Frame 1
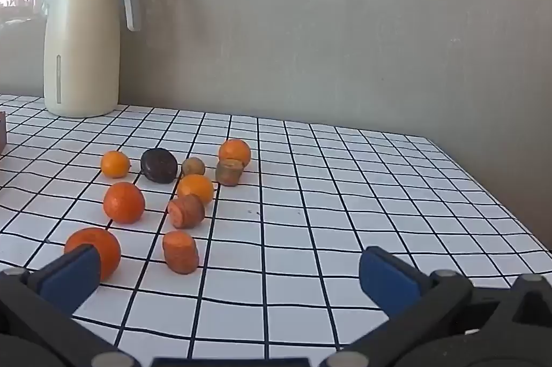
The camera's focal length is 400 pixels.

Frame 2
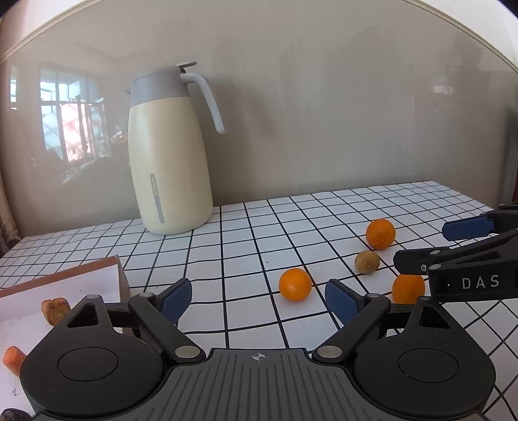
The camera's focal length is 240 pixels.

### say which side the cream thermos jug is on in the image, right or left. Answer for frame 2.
Left

